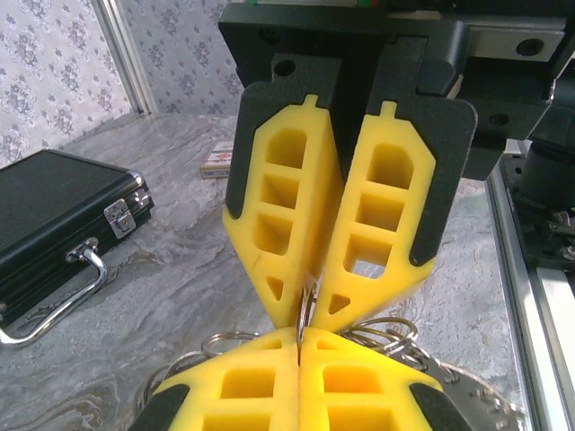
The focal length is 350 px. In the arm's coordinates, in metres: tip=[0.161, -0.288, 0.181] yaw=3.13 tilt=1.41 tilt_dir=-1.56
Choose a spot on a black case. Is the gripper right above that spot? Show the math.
Black case: at (54, 211)
Spot straight below the gripper: below the picture
Offset right in the picture ≈ -0.257 m
Offset up in the picture ≈ 0.234 m
Picture right, in the arm's axes = (cos(yaw), sin(yaw)) = (cos(3.13), sin(3.13)) = (-1.000, 0.012)
Picture up, in the arm's axes = (-sin(yaw), cos(yaw)) = (-0.012, -1.000)
Move = offset right × picture right + offset up × picture up = -0.257 × (-1.000, 0.012) + 0.234 × (-0.012, -1.000) = (0.254, -0.237) m
New position = tip + move = (0.161, -0.288) + (0.254, -0.237) = (0.415, -0.525) m
Length of the move = √(0.254² + (-0.237)²) = 0.347 m
Lined up (within 0.02 m)? 0.347 ≥ 0.02, so no
